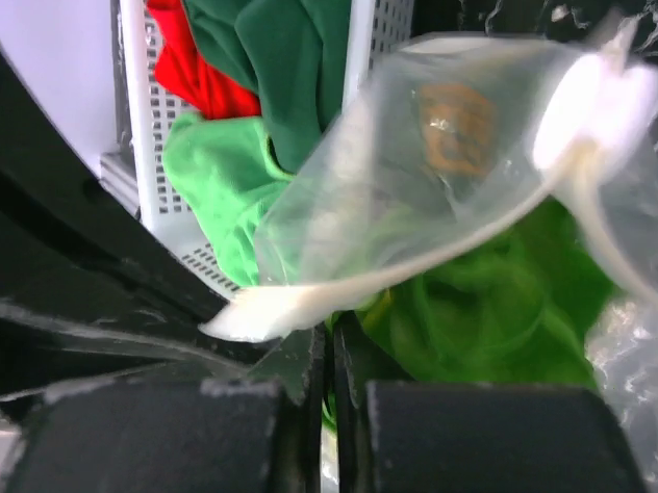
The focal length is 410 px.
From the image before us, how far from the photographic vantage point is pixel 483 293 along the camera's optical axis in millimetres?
170

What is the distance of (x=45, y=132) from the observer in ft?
0.307

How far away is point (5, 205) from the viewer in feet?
0.279

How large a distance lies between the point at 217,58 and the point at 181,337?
26.2 cm

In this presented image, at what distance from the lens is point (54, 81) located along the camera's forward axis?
2.043 feet

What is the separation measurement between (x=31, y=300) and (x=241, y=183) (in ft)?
0.809

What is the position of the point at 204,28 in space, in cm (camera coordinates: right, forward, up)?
(-8.8, 28.8, 15.4)

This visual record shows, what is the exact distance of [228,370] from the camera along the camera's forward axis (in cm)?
11.8

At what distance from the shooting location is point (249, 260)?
31.6cm

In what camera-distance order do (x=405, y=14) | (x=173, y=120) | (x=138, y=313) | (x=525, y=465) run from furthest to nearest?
(x=173, y=120) → (x=405, y=14) → (x=138, y=313) → (x=525, y=465)

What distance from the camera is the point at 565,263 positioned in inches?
7.99

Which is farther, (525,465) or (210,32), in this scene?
(210,32)

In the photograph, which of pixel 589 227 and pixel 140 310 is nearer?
pixel 140 310

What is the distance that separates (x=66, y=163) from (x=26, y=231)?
0.020m

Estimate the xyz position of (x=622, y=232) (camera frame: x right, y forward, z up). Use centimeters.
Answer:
(15.9, 21.7, 0.8)

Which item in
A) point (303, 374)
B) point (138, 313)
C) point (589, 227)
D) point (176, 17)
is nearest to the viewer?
point (303, 374)

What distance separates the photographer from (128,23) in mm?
353

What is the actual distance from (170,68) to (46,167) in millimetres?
309

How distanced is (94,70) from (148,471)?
2.557 feet

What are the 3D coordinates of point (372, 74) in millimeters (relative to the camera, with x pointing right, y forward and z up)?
(22, 210, 89)

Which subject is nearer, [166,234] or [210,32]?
[210,32]

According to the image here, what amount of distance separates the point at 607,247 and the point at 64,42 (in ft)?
2.423

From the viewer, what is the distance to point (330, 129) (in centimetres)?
21.7
